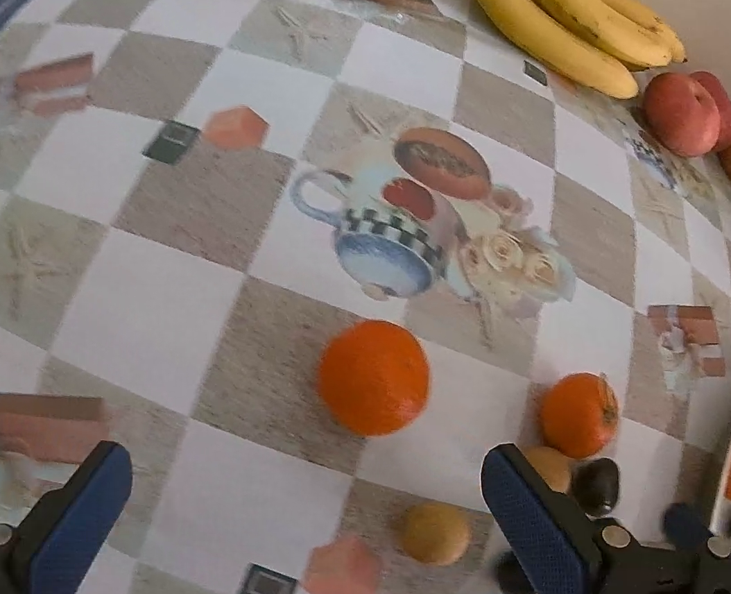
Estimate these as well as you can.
<question>Is the spot at (152, 58) more distant from the camera than 40 cm?</question>
<answer>no</answer>
<question>How much distance separates the camera from the spot at (329, 332)?</question>
<answer>16.7 cm</answer>
<question>I'd like the distance from the camera to the spot at (437, 438).</question>
<answer>16.3 cm</answer>
<question>Is the spot at (191, 156) in excess of 10 cm from the lens?</question>
<answer>yes</answer>
<question>Estimate the distance that separates the spot at (191, 156) and the spot at (104, 225).</question>
<answer>5.1 cm</answer>
<question>If I drew a straight line from the spot at (74, 554) to the spot at (329, 332), how long would it be?</question>
<answer>12.2 cm</answer>
